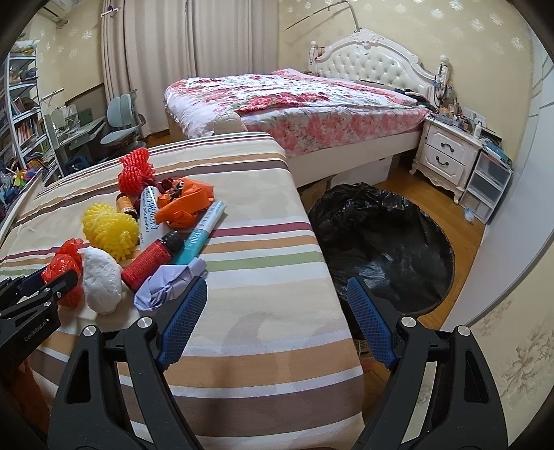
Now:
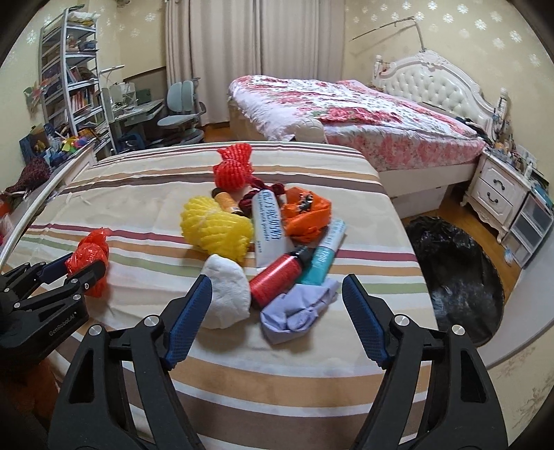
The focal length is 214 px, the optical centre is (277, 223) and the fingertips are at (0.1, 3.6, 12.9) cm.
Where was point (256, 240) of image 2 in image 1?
[140, 232]
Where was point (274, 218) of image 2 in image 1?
[153, 211]
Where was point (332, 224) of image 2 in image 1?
[211, 206]
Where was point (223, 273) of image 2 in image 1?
[92, 260]
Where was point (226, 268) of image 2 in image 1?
[94, 256]
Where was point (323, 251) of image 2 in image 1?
[195, 233]
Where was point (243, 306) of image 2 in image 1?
[112, 288]
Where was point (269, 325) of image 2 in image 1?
[138, 305]
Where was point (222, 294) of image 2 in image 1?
[95, 278]
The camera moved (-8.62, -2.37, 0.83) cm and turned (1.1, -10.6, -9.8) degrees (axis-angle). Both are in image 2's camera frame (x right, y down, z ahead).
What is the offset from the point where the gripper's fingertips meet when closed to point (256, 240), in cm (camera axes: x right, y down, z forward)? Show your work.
Match in image 1: (140, 232)
Lens distortion: too large to triangulate
Depth by eye ≈ 20.7 cm
Right of the camera = (x - centre x) * depth / focal length = (256 - 277) * 20.7 / 214 = -2.0 cm
Down from the camera = (y - centre y) * depth / focal length = (240 - 223) * 20.7 / 214 = 1.6 cm
From the fingertips = (right, down, depth) - fingertips = (-2.0, 1.6, 20.7) - (0.1, 3.6, 12.9) = (-2.1, -2.0, 7.8) cm
Would the fingertips close on that exact spot? no
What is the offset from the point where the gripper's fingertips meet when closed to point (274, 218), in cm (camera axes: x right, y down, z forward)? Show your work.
Match in image 1: (153, 211)
Lens distortion: too large to triangulate
Depth by eye ≈ 21.4 cm
Right of the camera = (x - centre x) * depth / focal length = (274 - 277) * 21.4 / 214 = -0.3 cm
Down from the camera = (y - centre y) * depth / focal length = (218 - 223) * 21.4 / 214 = -0.5 cm
From the fingertips = (right, down, depth) - fingertips = (-0.3, -0.5, 21.4) - (0.1, 3.6, 12.9) = (-0.4, -4.1, 8.5) cm
Would the fingertips close on that exact spot? no
